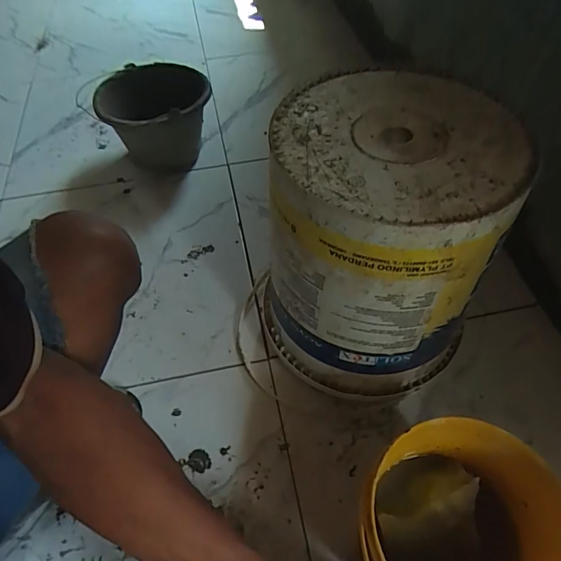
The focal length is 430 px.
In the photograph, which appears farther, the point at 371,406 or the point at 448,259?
the point at 371,406

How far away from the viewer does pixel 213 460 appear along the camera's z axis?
0.607 metres

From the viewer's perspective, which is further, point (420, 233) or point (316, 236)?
point (316, 236)

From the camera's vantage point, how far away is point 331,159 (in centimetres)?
41.8

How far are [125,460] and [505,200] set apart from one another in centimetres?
37.1

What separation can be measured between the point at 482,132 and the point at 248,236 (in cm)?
52.5

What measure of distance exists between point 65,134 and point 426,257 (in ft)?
3.357

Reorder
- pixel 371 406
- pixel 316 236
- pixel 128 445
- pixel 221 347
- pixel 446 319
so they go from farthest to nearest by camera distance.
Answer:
1. pixel 221 347
2. pixel 371 406
3. pixel 446 319
4. pixel 316 236
5. pixel 128 445

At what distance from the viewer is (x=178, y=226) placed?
878 millimetres

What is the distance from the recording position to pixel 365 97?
485mm

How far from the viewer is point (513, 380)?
676 mm

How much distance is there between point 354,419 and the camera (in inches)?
25.09

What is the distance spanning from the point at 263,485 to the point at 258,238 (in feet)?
1.538

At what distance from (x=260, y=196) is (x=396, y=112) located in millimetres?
547

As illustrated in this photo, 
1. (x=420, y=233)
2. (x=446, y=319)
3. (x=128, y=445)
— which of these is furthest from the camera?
(x=446, y=319)

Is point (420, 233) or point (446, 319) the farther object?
point (446, 319)

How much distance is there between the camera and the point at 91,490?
28.7cm

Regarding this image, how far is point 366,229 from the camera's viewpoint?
14.55 inches

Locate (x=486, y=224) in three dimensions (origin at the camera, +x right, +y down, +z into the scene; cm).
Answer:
(17.9, -4.9, 37.3)

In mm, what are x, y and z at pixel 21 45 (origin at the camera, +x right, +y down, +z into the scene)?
(-752, -684, 1246)

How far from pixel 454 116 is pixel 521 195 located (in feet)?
0.419

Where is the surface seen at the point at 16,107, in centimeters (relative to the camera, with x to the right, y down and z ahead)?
(-71.6, -46.8, 116.3)

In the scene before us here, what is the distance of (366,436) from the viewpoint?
2.047ft
